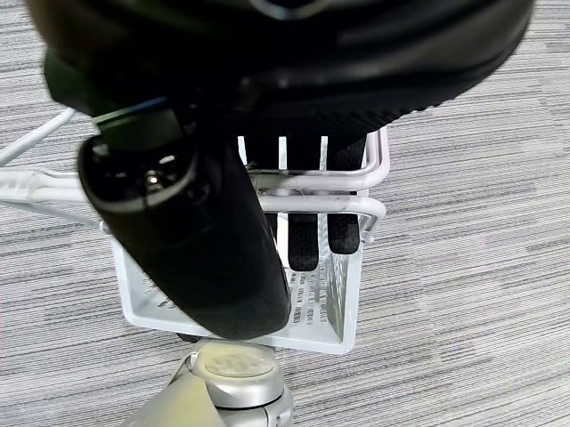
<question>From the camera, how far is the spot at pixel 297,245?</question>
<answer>4.8 inches</answer>
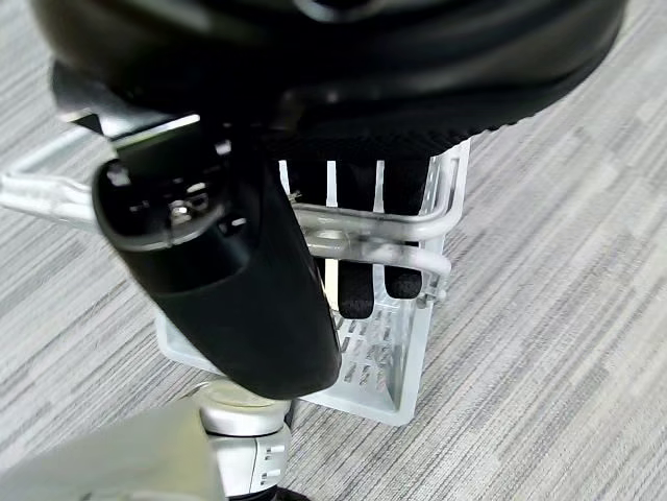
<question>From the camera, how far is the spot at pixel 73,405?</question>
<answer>22.7 inches</answer>
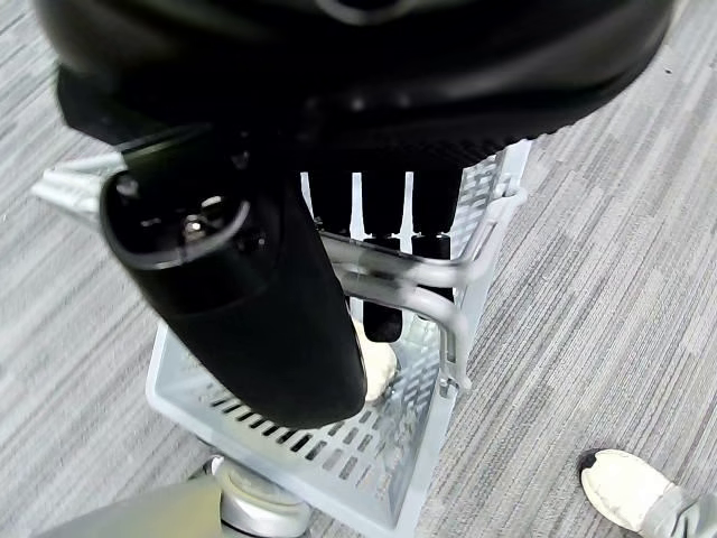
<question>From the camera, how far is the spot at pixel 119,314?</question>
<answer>25.7 inches</answer>
